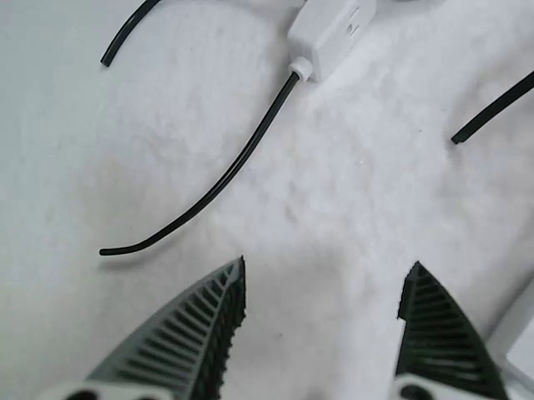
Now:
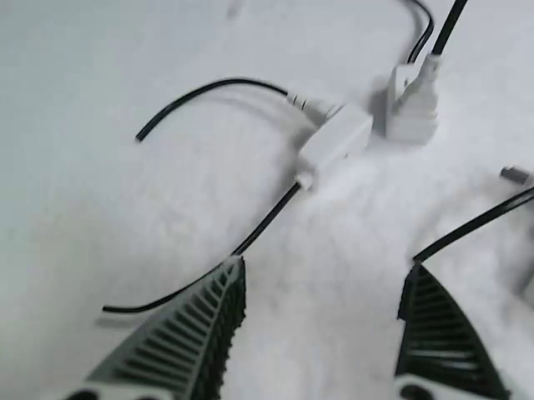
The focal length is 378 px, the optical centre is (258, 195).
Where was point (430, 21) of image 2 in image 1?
out of view
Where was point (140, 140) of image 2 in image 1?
[107, 65]
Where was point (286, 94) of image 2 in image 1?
out of view
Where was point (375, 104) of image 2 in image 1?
out of view
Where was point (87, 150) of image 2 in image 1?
[54, 87]
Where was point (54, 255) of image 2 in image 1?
[40, 206]
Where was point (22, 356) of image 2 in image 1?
[26, 316]
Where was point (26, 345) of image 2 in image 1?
[28, 304]
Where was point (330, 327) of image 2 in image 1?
[357, 234]
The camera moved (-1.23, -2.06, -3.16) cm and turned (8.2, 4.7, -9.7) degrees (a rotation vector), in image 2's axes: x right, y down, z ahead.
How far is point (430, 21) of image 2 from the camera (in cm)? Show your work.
In image 1: out of view, so can't triangulate
Depth by eye ≈ 25.9 cm
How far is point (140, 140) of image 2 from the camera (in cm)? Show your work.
In image 1: (107, 65)
Lens distortion: small
Without the rotation = (107, 65) rotated by (-8.2, -4.7, 9.7) degrees = (97, 94)
Parallax in y = 94 - 140 = -46 px
Pixels from centre = 94 - 195 = -101 px
Depth = (focal length * move down - pixels from centre * move ahead) / parallax = (378 * (-2.06) - (-101) * (-3.16)) / (-46) = (-778.68 - 319.16) / (-46) = -1097.84 / (-46) = 23.9 cm
